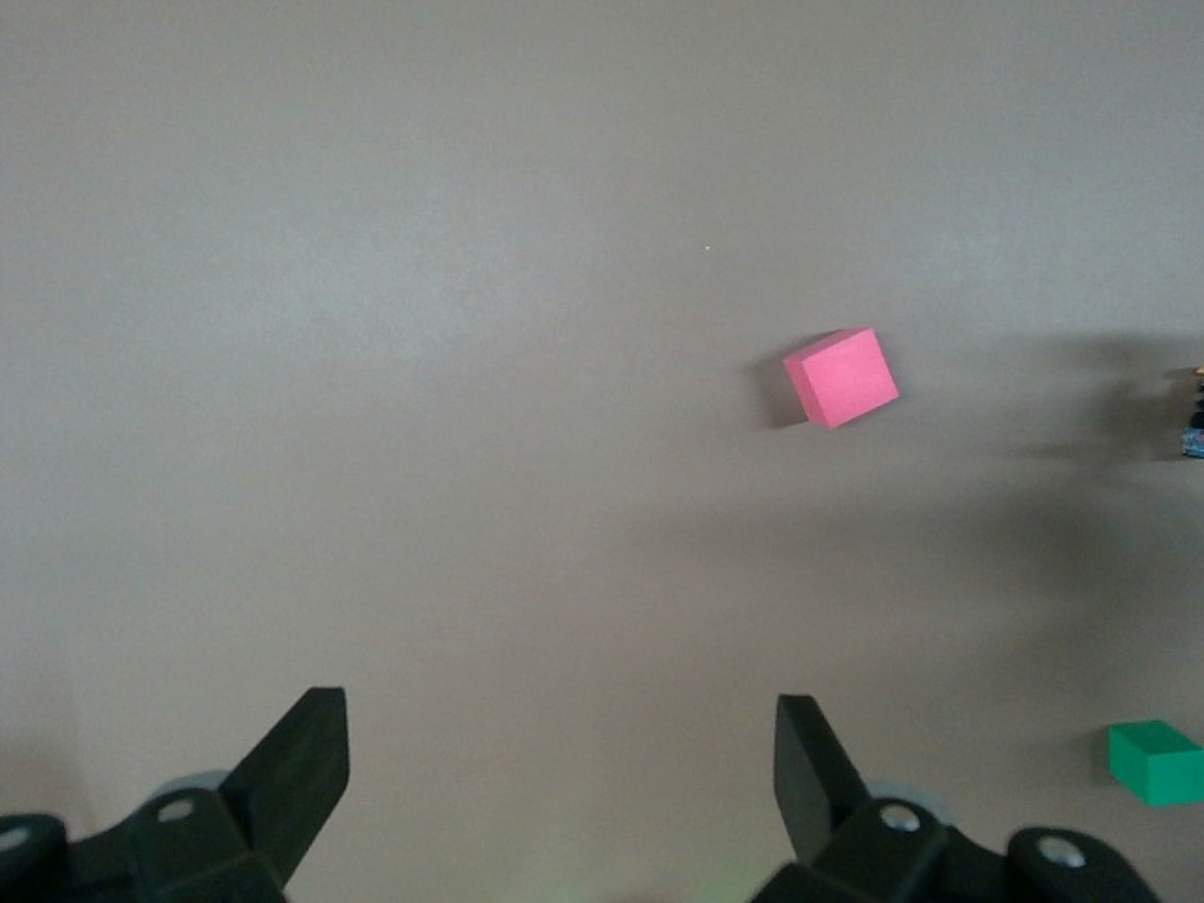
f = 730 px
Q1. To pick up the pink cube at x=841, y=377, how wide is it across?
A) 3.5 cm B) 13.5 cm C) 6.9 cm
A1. C) 6.9 cm

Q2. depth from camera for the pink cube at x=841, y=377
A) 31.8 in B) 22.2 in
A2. B) 22.2 in

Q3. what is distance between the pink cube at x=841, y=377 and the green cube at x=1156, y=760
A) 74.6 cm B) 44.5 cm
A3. B) 44.5 cm

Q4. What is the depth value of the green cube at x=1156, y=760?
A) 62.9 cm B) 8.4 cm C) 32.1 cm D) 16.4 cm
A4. A) 62.9 cm

